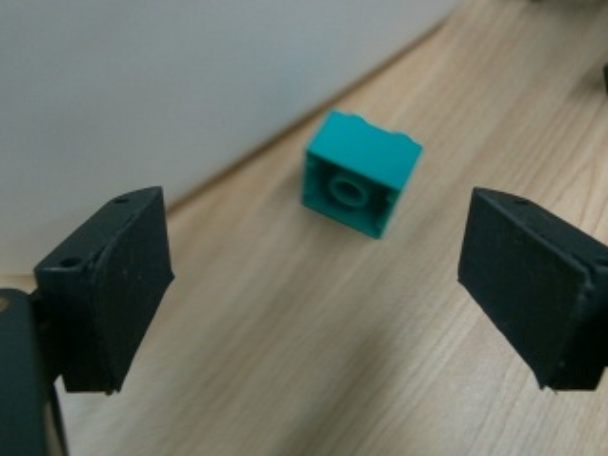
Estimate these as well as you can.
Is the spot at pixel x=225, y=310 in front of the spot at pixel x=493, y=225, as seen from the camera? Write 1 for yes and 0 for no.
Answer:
0
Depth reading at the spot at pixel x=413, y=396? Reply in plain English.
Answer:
The estimated depth of the spot at pixel x=413, y=396 from the camera is 0.121 metres.
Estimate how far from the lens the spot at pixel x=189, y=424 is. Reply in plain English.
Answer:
The spot at pixel x=189, y=424 is at a depth of 0.115 metres.
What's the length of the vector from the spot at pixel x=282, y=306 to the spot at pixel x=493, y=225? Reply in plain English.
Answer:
Between the spot at pixel x=282, y=306 and the spot at pixel x=493, y=225, the distance is 0.068 metres.
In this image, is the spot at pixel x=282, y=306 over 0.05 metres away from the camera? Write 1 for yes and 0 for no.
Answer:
1
